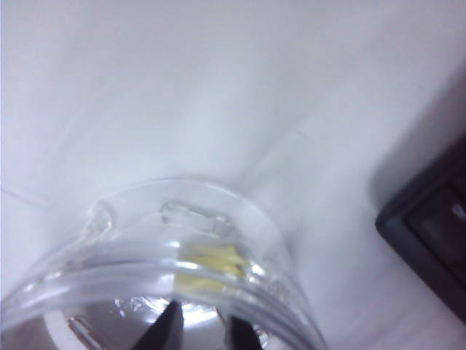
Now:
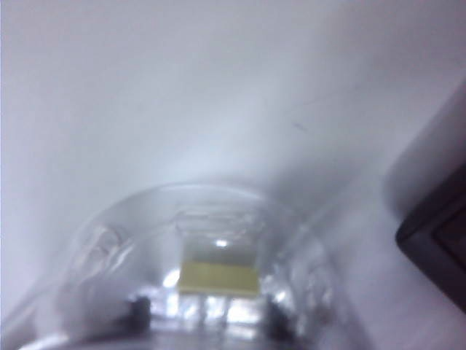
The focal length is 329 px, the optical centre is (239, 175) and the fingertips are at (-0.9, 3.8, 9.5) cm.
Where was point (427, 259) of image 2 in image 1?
[399, 240]
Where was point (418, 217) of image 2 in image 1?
[393, 205]
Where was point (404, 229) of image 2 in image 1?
[382, 216]
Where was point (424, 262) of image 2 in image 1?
[396, 242]
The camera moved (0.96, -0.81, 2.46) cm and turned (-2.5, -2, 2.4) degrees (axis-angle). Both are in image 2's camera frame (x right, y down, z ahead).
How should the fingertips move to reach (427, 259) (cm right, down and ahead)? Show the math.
Same point in image 1: (399, 240)
Lens distortion: small
Corrected for the turn = (399, 240) rotated by (2.5, 2, -2.4) degrees = (415, 219)
Parallax in y = 219 - 259 = -40 px
Pixels from centre = 219 - 175 = 44 px
Depth = (focal length × move down - pixels from centre × move ahead) / parallax = (329 × (-0.81) - 44 × 2.46) / (-40) = (-266.49 - 108.24) / (-40) = -374.73 / (-40) = 9.4 cm
Right of the camera = (x - centre x) × depth / focal length = (427 - 239) × 9.4 / 329 = 5.4 cm
Down from the camera = (y - centre y) × depth / focal length = (259 - 175) × 9.4 / 329 = 2.4 cm
Offset = (right, down, depth) - fingertips = (5.4, 2.4, 9.4) - (-0.9, 3.8, 9.5) = (6.3, -1.4, -0.1) cm
Would closing now pinch that exact spot? no
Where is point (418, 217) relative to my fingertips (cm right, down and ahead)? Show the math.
Same point in image 1: (393, 205)
Lens distortion: small
Corrected for the turn = (393, 205) rotated by (2.5, 2, -2.4) degrees = (408, 184)
Parallax in y = 184 - 217 = -33 px
Pixels from centre = 184 - 175 = 9 px
Depth = (focal length × move down - pixels from centre × move ahead) / parallax = (329 × (-0.81) - 9 × 2.46) / (-33) = (-266.49 - 22.14) / (-33) = -288.63 / (-33) = 8.7 cm
Right of the camera = (x - centre x) × depth / focal length = (418 - 239) × 8.7 / 329 = 4.7 cm
Down from the camera = (y - centre y) × depth / focal length = (217 - 175) × 8.7 / 329 = 1.1 cm
Offset = (right, down, depth) - fingertips = (4.7, 1.1, 8.7) - (-0.9, 3.8, 9.5) = (5.6, -2.7, -0.8) cm
Would closing now pinch that exact spot? no
